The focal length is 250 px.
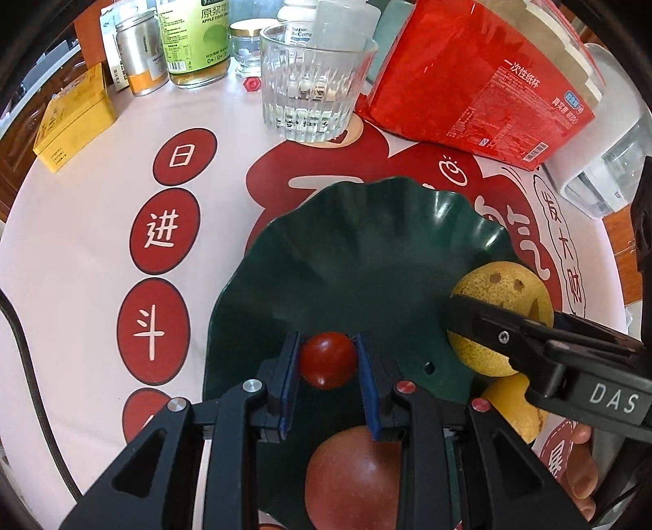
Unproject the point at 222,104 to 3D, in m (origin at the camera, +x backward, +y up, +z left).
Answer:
(-0.182, 0.164, 0.097)

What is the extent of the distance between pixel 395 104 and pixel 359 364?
196mm

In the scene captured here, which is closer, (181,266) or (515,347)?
(515,347)

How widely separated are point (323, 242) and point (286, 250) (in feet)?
0.070

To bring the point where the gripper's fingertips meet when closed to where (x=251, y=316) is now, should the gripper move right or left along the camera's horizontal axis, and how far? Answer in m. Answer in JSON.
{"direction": "left", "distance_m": 0.034}

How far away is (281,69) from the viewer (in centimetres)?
11.9

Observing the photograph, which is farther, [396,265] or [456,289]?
[396,265]

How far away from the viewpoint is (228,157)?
0.538ft

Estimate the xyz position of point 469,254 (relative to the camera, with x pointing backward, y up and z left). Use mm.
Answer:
(-155, 15, -102)

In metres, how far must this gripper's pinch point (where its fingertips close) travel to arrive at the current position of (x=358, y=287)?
0.036

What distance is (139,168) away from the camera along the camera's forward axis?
0.149 meters

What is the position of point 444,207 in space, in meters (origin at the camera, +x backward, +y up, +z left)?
(-0.152, 0.047, -0.081)

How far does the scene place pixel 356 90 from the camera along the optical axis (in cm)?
15.1

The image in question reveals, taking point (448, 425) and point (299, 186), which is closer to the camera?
point (448, 425)

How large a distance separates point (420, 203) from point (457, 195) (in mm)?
32

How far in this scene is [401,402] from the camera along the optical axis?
7.3 centimetres

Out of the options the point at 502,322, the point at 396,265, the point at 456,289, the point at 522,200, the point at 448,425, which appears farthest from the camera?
the point at 522,200

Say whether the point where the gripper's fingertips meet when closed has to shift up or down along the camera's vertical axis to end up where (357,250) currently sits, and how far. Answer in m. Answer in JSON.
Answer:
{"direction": "up", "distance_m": 0.049}

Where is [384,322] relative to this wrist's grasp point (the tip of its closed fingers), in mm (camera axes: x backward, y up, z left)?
(-8, 9, -34)

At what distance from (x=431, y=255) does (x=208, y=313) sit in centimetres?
14.2

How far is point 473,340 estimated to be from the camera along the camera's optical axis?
0.101 metres

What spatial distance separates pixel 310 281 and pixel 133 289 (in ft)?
0.373

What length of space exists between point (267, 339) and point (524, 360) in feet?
0.376

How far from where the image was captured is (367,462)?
0.077 meters

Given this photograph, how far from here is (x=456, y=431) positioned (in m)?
0.063

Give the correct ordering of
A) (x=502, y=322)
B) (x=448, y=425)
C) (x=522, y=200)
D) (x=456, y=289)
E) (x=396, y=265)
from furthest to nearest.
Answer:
1. (x=522, y=200)
2. (x=396, y=265)
3. (x=456, y=289)
4. (x=502, y=322)
5. (x=448, y=425)

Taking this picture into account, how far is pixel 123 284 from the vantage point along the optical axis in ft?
0.408
